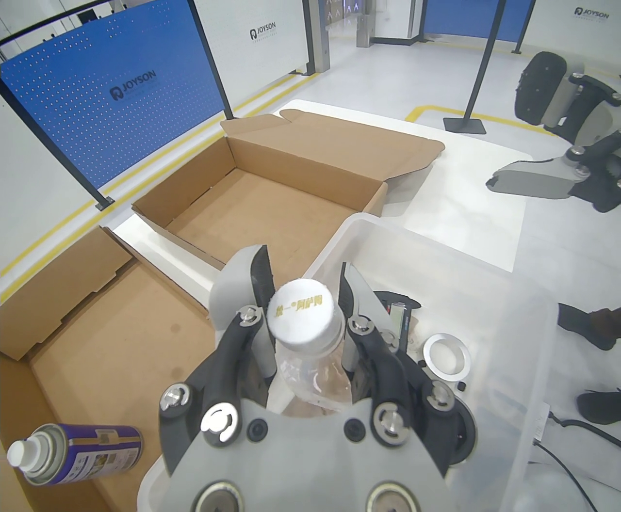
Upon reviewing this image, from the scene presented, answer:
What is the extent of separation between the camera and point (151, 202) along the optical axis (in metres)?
0.36

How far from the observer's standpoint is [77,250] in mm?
305

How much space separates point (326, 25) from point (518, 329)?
3.87 metres

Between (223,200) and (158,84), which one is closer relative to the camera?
(223,200)

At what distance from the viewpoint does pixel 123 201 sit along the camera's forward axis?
71.30 inches

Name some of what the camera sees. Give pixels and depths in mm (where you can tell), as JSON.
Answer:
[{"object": "bottle", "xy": [303, 315], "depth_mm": 105}, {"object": "clear bin", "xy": [436, 247]}]

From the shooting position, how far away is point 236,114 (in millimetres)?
2442

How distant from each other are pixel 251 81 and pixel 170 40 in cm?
91.7

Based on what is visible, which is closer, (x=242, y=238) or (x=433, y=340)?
(x=433, y=340)

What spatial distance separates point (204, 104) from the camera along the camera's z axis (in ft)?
7.13

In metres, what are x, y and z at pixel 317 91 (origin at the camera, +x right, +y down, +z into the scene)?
(0.128, -1.968, 2.538)

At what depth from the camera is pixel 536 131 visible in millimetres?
1674

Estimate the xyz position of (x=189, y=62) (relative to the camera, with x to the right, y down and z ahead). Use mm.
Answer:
(-1004, -1760, 1884)

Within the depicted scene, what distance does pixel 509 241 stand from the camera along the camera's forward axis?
12.81 inches

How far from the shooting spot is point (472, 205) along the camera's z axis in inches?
14.51

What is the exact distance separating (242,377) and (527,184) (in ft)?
0.64

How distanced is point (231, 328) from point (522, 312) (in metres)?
0.25

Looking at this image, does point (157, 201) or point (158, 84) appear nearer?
point (157, 201)
